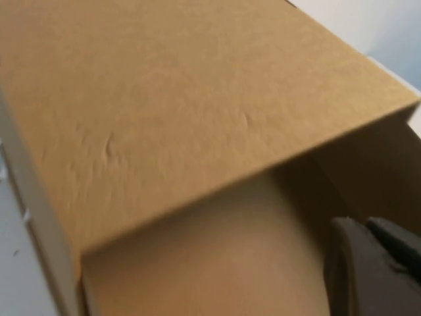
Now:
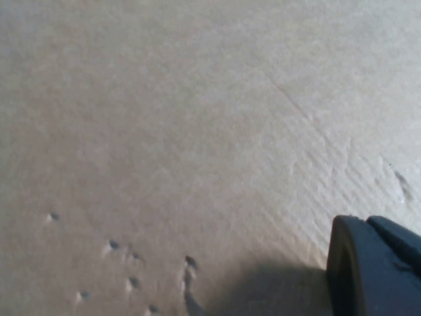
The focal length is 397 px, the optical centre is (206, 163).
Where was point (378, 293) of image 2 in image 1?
on the gripper
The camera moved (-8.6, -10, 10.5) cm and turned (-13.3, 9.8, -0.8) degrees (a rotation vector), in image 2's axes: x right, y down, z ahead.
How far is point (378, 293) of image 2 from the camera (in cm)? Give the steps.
Match in image 1: it moves with the camera, so can't triangulate
Depth by eye ≈ 7.8 cm
